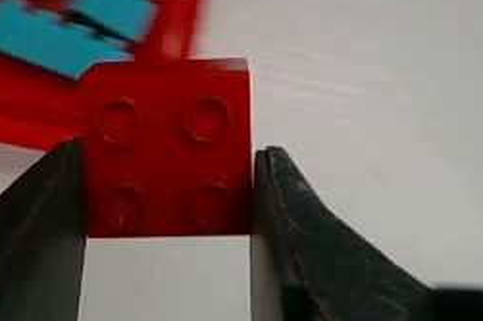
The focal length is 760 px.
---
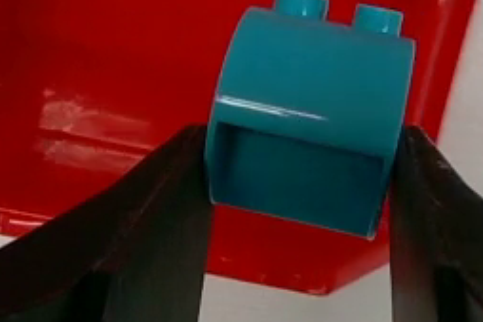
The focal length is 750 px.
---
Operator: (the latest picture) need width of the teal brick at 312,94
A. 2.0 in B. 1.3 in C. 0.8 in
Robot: B
